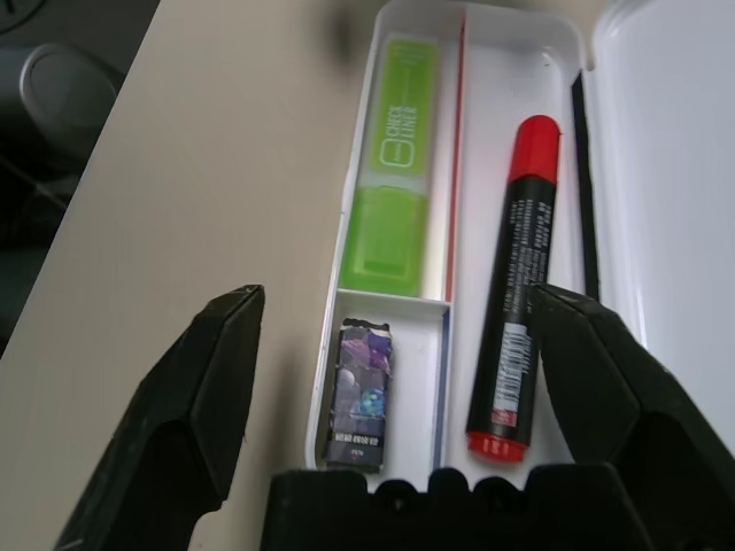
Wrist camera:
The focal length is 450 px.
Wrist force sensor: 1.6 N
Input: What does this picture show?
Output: A gripper is positioned over an open white pencil case holding a green highlighter, a black and red marker, and a small dark patterned block.
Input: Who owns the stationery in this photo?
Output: The photo can't tell us that.
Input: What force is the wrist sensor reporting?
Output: 1.6 N
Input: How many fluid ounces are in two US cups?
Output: There are 16 US fluid ounces in two US cups.
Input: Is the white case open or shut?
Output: The white case is open.
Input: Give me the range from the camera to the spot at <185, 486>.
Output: The camera is 7.9 cm from the spot at <185, 486>.
